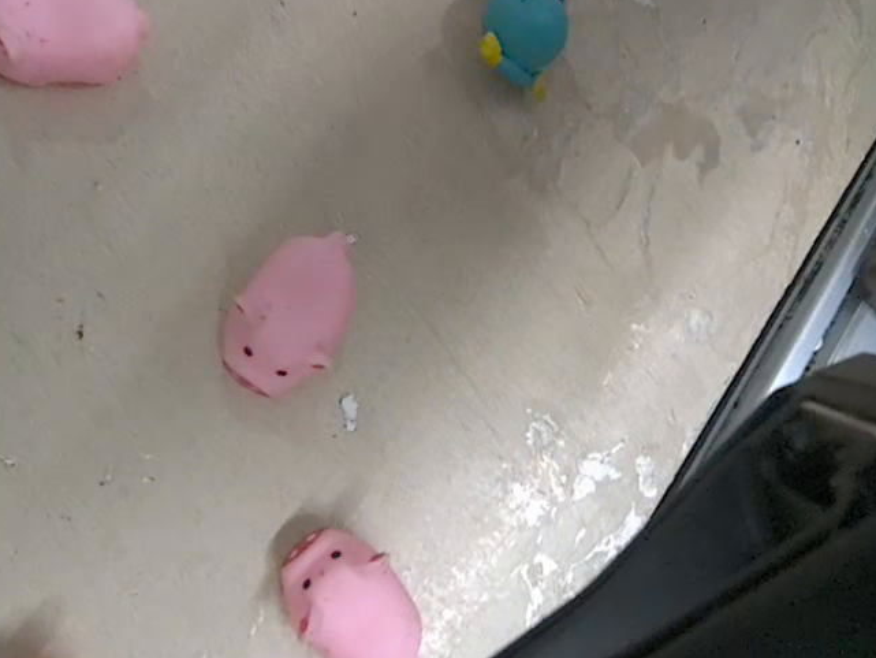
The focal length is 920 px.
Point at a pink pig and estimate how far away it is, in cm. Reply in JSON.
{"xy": [351, 613], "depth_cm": 26.6}
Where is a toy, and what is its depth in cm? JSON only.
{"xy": [525, 14], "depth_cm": 30.5}
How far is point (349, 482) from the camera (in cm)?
29.5
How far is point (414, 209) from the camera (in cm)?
31.1
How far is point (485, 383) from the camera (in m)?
0.32
